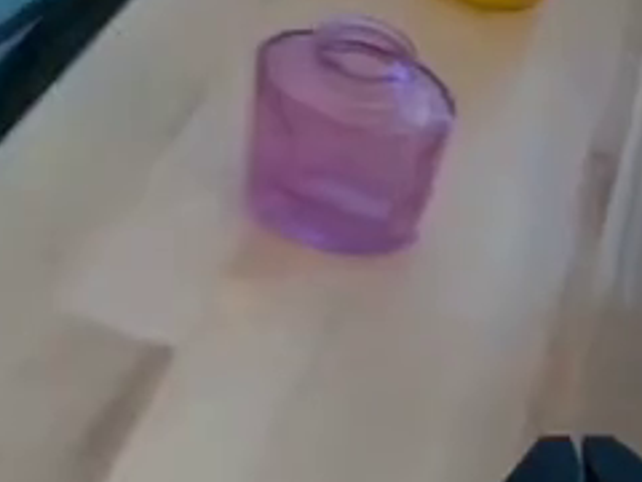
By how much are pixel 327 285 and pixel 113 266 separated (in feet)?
0.25

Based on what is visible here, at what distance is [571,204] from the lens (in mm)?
377

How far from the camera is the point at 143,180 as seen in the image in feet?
1.16

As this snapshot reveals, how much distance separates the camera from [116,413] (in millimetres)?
292

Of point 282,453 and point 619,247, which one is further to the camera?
point 619,247

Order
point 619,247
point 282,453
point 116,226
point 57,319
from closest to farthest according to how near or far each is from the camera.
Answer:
point 282,453 → point 57,319 → point 116,226 → point 619,247

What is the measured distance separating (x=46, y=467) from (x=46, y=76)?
16.9cm

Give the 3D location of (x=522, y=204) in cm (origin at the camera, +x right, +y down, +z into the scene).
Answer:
(8.8, -1.6, 37.2)

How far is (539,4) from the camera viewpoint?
0.46 meters

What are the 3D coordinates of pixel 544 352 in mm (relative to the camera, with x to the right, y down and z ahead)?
(86, 43, 326)

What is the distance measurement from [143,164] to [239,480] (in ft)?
0.45

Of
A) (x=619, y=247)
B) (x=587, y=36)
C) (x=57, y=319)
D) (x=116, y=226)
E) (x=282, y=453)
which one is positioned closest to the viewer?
(x=282, y=453)

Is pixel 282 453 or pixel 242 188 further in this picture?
pixel 242 188

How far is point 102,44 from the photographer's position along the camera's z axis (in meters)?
0.40

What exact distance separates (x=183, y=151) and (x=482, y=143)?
12.9cm

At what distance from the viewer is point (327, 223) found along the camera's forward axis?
1.098 feet

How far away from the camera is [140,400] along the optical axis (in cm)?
29.6

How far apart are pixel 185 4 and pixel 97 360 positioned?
0.616 feet

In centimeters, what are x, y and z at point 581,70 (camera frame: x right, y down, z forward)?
(13.3, -8.7, 43.7)

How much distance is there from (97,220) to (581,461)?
0.27 metres

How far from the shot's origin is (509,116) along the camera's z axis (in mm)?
407

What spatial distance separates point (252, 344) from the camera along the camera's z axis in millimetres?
314

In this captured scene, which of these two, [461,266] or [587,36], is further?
[587,36]
